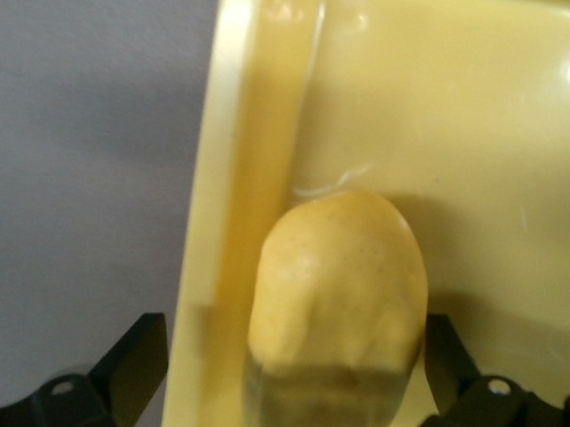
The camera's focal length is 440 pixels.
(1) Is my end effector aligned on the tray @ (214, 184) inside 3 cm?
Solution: no
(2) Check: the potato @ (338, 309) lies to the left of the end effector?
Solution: no
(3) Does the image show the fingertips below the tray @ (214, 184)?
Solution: yes
